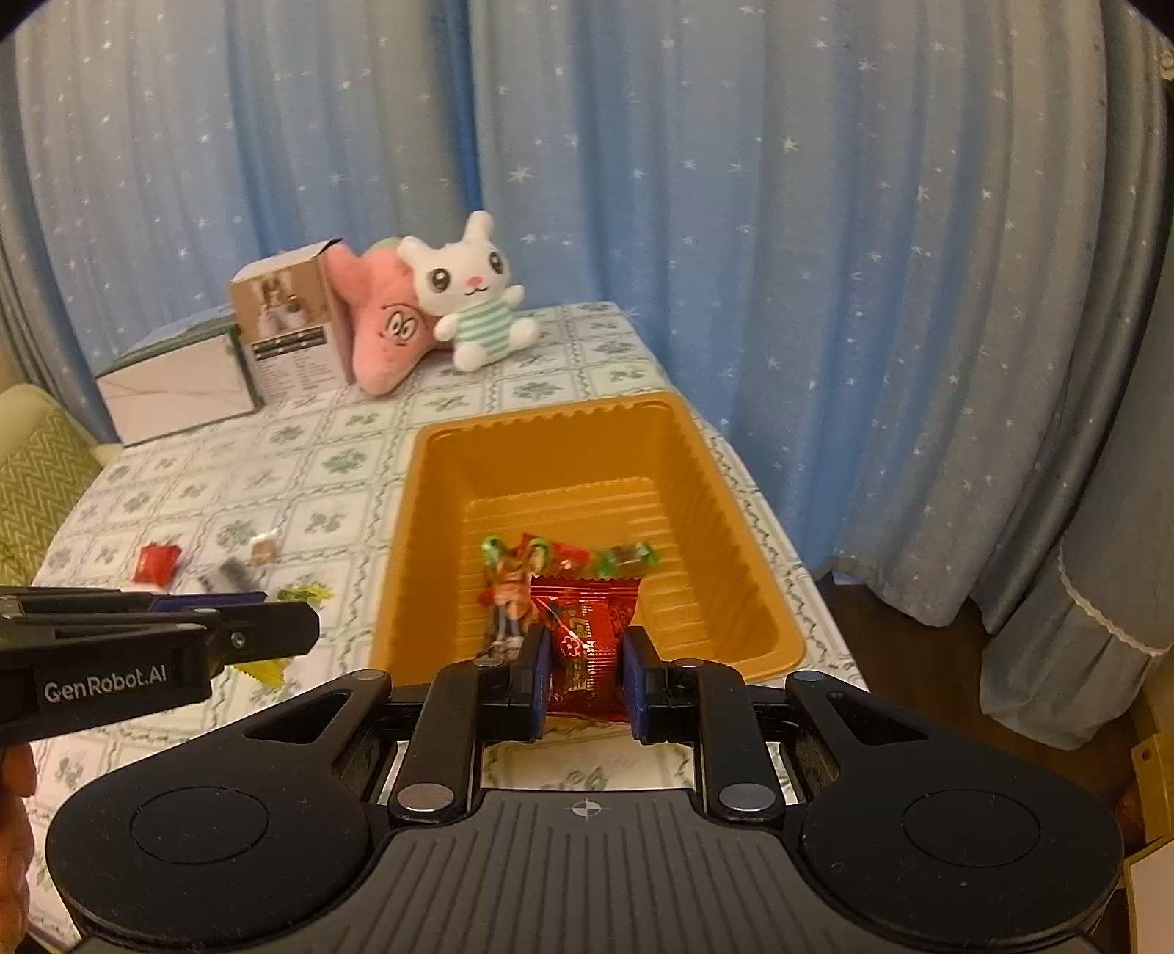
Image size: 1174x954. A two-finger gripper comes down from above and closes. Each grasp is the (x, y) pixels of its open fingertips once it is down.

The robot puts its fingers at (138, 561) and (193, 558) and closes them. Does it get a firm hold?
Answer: Yes

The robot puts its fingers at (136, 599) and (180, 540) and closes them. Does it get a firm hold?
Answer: Yes

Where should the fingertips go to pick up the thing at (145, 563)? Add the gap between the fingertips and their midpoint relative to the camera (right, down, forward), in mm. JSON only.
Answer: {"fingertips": [[136, 600], [183, 539]], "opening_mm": 83, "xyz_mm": [-404, 57, 406]}

